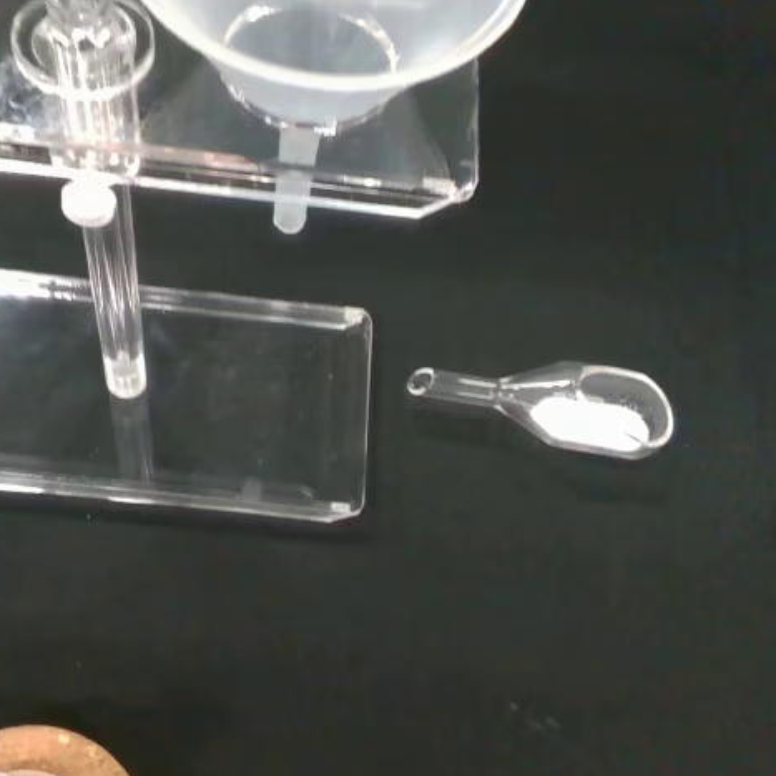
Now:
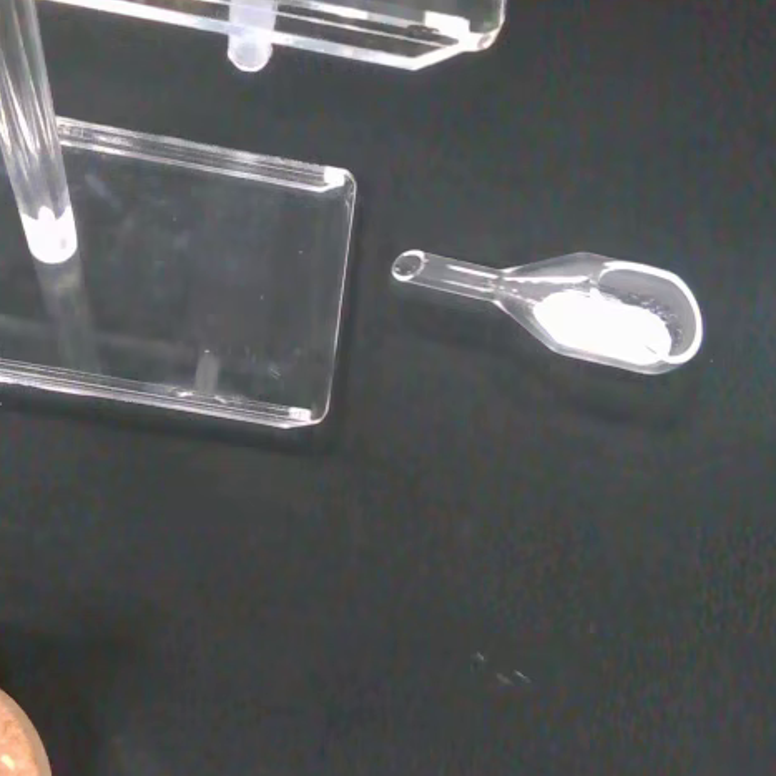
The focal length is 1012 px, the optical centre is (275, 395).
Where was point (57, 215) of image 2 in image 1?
[132, 358]
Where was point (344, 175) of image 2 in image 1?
[361, 313]
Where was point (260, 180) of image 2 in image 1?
[292, 322]
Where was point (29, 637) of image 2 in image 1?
[124, 710]
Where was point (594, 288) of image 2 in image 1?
[578, 390]
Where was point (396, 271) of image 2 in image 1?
[411, 386]
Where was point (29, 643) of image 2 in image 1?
[125, 716]
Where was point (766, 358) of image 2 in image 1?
[732, 439]
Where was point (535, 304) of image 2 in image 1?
[531, 407]
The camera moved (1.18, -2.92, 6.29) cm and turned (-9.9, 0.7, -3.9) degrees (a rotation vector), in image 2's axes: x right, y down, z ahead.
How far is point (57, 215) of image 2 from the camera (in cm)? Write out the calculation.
In image 1: (132, 358)
Lens distortion: small
Without the rotation = (132, 358) rotated by (9.9, -0.7, 3.9) degrees = (125, 169)
Disparity in x = 125 - 57 = 68 px
Pixels from centre = 125 - 275 = -150 px
Depth = (focal length * move right - pixels from centre * move ahead) / disparity = (1012 * 1.18 - (-150) * 6.29) / 68 = (1194.16 - (-943.5)) / 68 = 2137.66 / 68 = 31.4 cm
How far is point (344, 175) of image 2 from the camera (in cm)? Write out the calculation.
In image 1: (361, 313)
Lens distortion: small
Without the rotation = (361, 313) rotated by (9.9, -0.7, 3.9) degrees = (362, 139)
Disparity in y = 139 - 175 = -36 px
Pixels from centre = 139 - 395 = -256 px
Depth = (focal length * move down - pixels from centre * move ahead) / disparity = (1012 * (-2.92) - (-256) * 6.29) / (-36) = (-2955.04 - (-1610.24)) / (-36) = -1344.8 / (-36) = 37.4 cm
